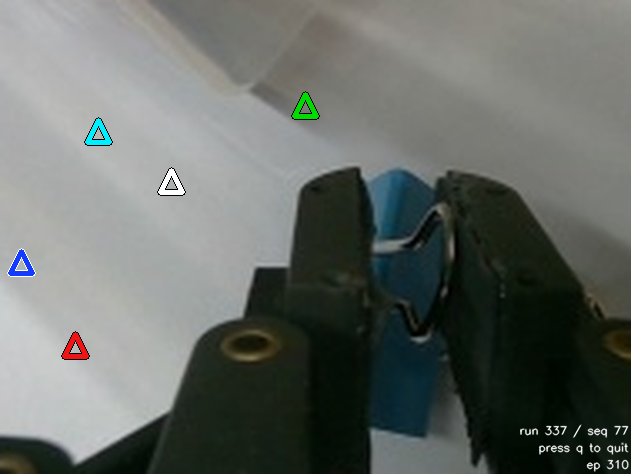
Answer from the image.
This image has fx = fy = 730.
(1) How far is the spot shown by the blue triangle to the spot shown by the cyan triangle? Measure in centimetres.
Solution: 3.4 cm.
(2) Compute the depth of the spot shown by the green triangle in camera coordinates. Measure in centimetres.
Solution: 15.8 cm.
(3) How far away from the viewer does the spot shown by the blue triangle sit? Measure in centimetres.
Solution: 16.7 cm.
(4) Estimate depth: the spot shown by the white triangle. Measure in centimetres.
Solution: 16.2 cm.
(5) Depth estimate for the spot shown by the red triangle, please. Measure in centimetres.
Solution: 15.6 cm.
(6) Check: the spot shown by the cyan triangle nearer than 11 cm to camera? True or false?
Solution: False.
